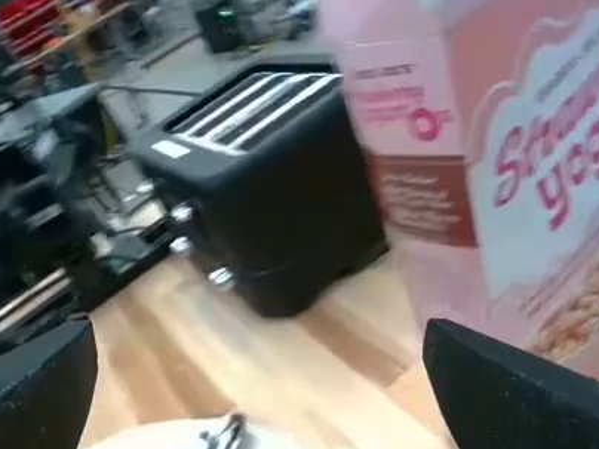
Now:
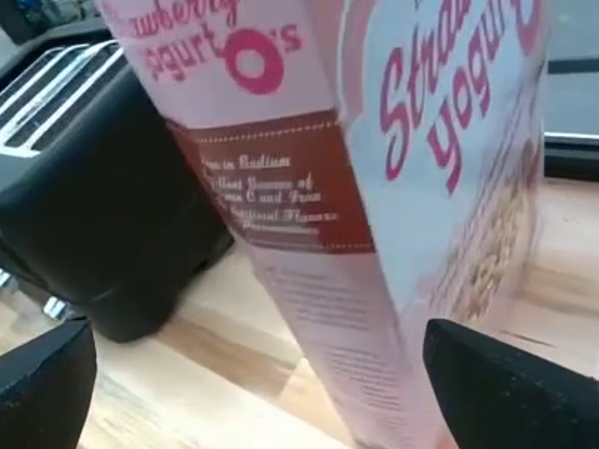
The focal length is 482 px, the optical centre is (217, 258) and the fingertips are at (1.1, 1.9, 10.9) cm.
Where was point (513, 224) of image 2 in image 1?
out of view
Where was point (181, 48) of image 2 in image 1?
[385, 111]
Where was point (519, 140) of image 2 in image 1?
out of view
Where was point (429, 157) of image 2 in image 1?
[535, 198]
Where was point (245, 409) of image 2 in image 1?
[357, 391]
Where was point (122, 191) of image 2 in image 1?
[299, 194]
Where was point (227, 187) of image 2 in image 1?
[392, 192]
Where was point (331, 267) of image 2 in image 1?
[448, 255]
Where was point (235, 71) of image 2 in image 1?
[412, 128]
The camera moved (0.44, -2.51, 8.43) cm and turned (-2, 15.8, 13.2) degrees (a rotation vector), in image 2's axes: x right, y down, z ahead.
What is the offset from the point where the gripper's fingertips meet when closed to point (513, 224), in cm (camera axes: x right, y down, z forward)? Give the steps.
In image 1: out of view, so can't triangulate
Depth: about 22.4 cm
Right of the camera = (x - centre x) * depth / focal length = (513 - 217) * 22.4 / 482 = 13.8 cm
Down from the camera = (y - centre y) * depth / focal length = (224 - 258) * 22.4 / 482 = -1.6 cm
Offset = (right, down, depth) - fingertips = (13.8, -1.6, 22.4) - (1.1, 1.9, 10.9) = (12.7, -3.5, 11.5) cm
Between the fingers? no
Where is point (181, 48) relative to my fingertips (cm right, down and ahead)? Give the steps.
In image 1: (385, 111)
Lens distortion: small
With the camera's turn undone = (385, 111) rotated by (2, -15.8, -13.2) degrees = (210, 81)
Shift in y = 81 - 48 = 33 px
Pixels from centre = 81 - 258 = -177 px
Depth = (focal length * move down - pixels from centre * move ahead) / shift = (482 * (-2.51) - (-177) * 8.43) / 33 = (-1209.82 - (-1492.11)) / 33 = 282.29 / 33 = 8.6 cm
Right of the camera = (x - centre x) * depth / focal length = (181 - 217) * 8.6 / 482 = -0.6 cm
Down from the camera = (y - centre y) * depth / focal length = (48 - 258) * 8.6 / 482 = -3.7 cm
Offset = (right, down, depth) - fingertips = (-0.6, -3.7, 8.6) - (1.1, 1.9, 10.9) = (-1.7, -5.6, -2.3) cm
Between the fingers? no
